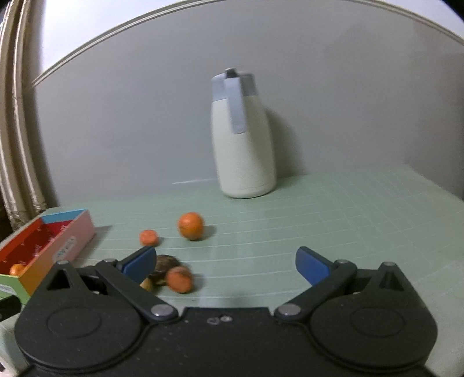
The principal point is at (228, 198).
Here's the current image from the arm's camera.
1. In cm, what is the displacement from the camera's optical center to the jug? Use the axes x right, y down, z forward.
(4.0, -9.1, 41.8)
